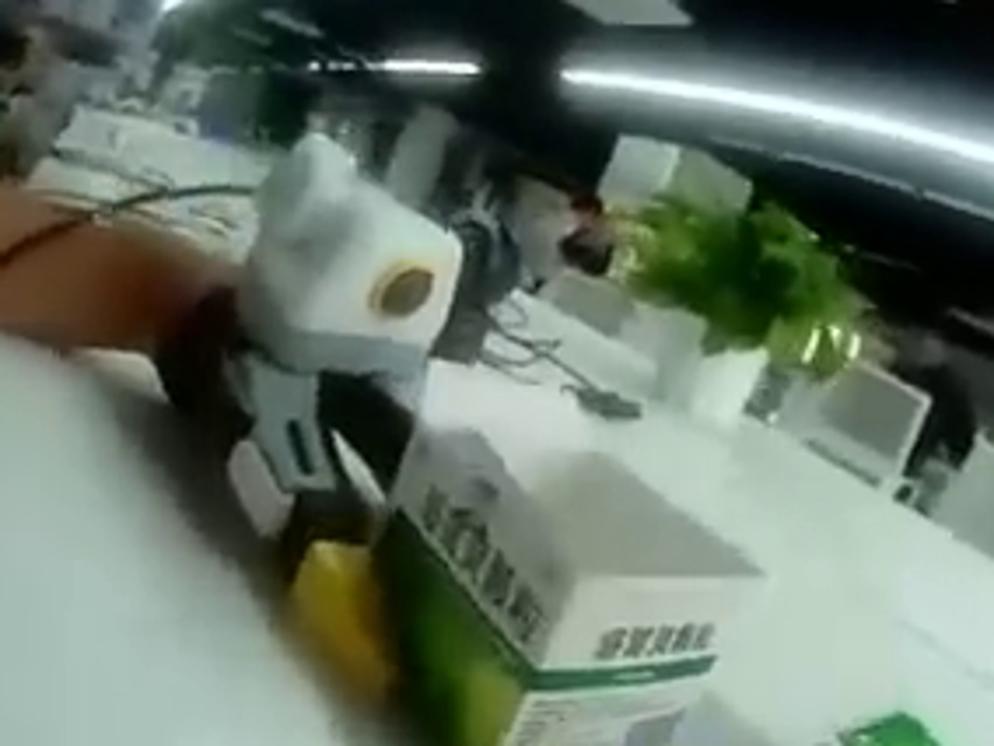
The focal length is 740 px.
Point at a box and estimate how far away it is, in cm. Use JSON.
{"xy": [568, 618], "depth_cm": 16.4}
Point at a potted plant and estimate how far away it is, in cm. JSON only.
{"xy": [750, 278], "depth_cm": 91.5}
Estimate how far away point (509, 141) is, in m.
5.174
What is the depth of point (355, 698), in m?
0.194
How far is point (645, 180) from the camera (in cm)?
524.8
